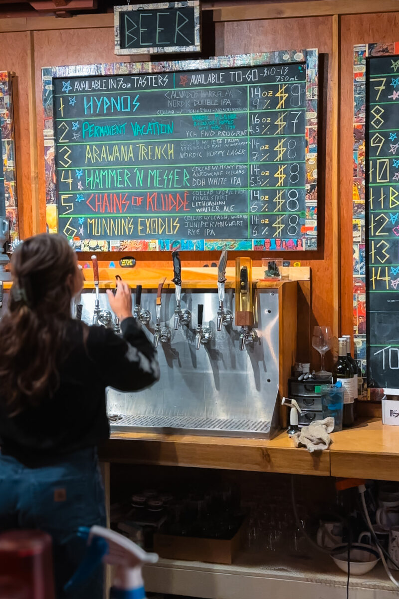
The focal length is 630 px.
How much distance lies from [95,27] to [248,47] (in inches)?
30.0

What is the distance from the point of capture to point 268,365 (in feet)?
8.41

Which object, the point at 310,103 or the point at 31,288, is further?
the point at 310,103

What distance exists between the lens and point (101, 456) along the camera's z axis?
2426 millimetres

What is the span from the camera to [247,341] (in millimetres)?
2559

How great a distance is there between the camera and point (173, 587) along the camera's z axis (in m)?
2.54

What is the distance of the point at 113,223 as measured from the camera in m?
3.13

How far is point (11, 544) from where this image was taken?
130cm

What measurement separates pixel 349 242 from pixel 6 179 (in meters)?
1.73

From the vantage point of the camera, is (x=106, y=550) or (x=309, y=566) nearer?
(x=106, y=550)

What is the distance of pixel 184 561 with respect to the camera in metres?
2.57

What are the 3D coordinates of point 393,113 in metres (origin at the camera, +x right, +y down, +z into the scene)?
(0.86, -0.83, 2.81)

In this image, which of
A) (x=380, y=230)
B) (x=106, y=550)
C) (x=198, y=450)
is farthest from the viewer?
(x=380, y=230)

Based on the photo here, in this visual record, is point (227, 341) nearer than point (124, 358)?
No

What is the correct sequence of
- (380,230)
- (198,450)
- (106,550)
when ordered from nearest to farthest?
(106,550) → (198,450) → (380,230)

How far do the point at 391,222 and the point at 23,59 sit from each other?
6.52 feet

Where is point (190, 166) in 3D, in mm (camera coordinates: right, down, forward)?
(-44, -639, 3031)

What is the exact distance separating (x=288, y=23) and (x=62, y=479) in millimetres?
2279

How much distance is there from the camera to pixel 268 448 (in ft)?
7.56

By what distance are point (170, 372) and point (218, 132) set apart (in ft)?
3.82

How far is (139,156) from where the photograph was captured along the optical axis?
308cm

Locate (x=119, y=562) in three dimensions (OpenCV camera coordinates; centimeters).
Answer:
(-19, 62, 148)

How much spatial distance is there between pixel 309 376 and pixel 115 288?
90 cm
